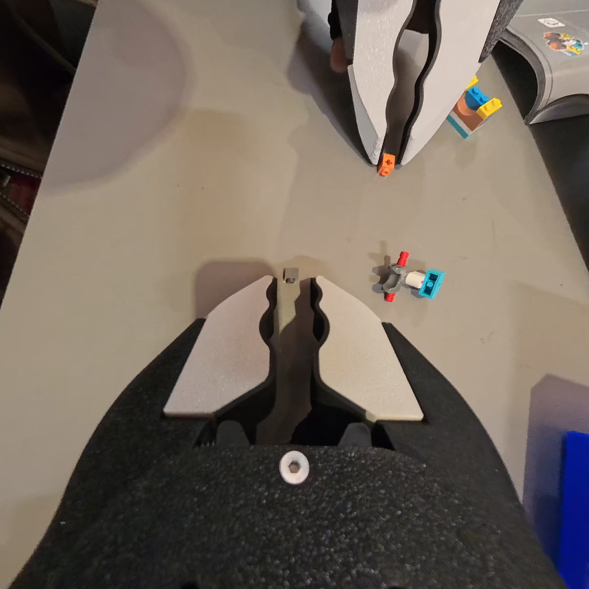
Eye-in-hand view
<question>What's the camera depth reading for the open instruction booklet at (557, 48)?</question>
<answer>0.183 meters</answer>
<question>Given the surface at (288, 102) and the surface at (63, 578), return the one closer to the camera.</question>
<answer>the surface at (63, 578)</answer>
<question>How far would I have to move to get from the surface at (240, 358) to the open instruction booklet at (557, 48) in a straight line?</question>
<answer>0.311 meters</answer>
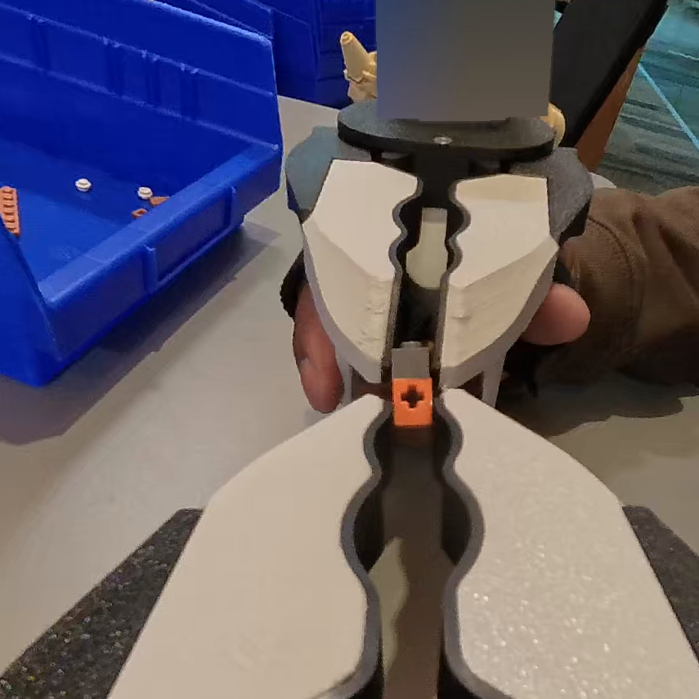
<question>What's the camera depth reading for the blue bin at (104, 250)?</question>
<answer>0.289 meters</answer>
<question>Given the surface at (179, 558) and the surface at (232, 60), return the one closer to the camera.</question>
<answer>the surface at (179, 558)</answer>
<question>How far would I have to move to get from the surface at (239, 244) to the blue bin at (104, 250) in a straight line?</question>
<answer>0.138 meters</answer>
